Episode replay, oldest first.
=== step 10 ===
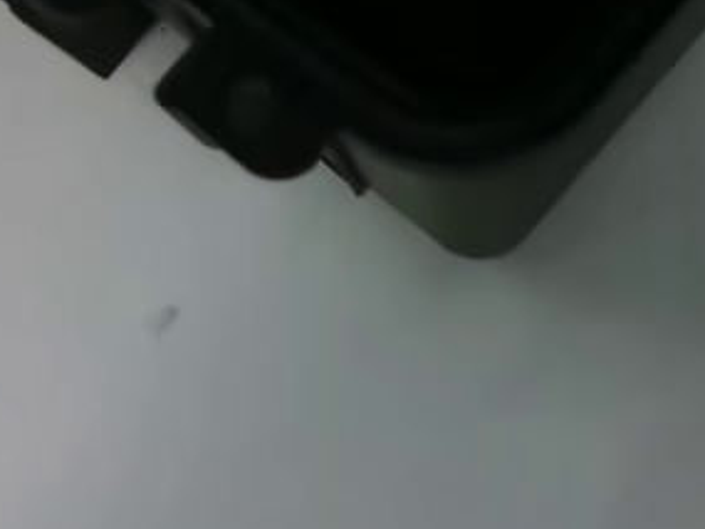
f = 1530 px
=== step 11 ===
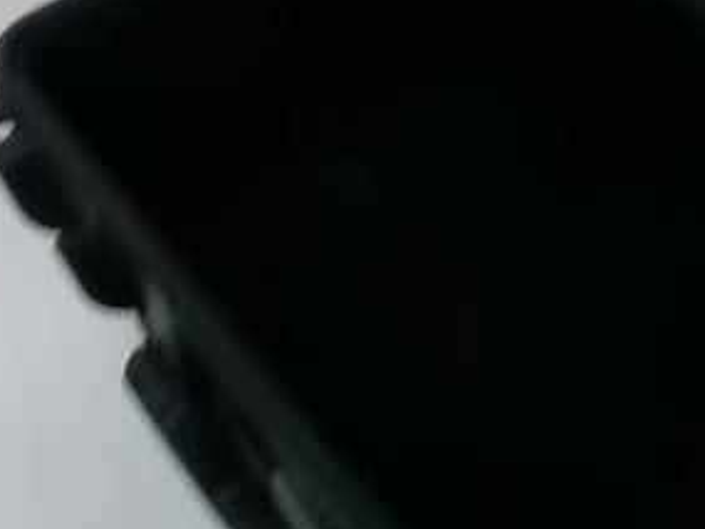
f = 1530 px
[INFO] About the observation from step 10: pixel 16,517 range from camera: 0.268 m.
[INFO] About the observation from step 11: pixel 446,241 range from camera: 0.398 m.
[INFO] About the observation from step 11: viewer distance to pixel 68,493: 0.379 m.
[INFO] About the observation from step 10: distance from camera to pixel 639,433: 0.258 m.
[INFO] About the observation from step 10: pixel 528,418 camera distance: 0.260 m.
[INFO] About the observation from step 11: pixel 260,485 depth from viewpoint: 0.323 m.
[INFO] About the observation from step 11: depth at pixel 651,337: 0.381 m.
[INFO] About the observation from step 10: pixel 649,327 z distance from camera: 0.260 m.
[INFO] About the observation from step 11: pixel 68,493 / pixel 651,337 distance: 0.148 m.
